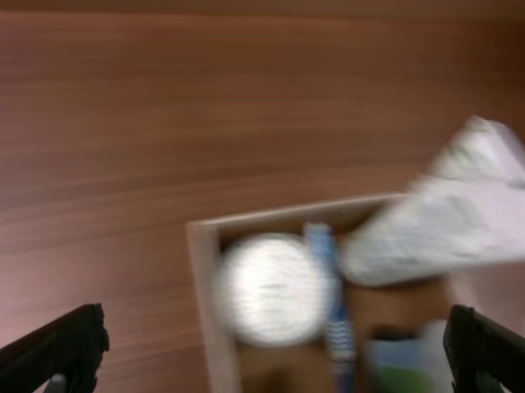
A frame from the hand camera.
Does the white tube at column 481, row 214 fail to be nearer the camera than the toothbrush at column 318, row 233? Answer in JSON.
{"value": "no"}
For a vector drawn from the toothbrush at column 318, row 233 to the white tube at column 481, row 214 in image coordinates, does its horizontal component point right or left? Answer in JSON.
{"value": "right"}
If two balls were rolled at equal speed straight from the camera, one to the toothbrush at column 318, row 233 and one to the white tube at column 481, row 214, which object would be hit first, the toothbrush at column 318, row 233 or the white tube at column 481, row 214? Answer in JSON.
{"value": "the white tube"}
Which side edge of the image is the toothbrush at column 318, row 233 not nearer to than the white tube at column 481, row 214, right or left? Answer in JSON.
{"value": "right"}
